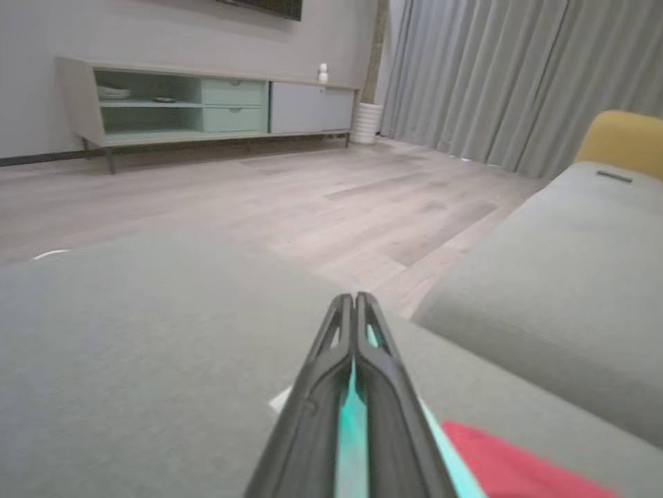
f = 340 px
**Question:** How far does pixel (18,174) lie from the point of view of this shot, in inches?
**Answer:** 67.1 inches

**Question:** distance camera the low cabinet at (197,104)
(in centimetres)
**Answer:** 201.5 centimetres

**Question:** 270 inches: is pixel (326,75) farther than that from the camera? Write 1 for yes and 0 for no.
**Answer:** 0

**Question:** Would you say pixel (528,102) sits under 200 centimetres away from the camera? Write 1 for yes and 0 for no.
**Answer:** 0

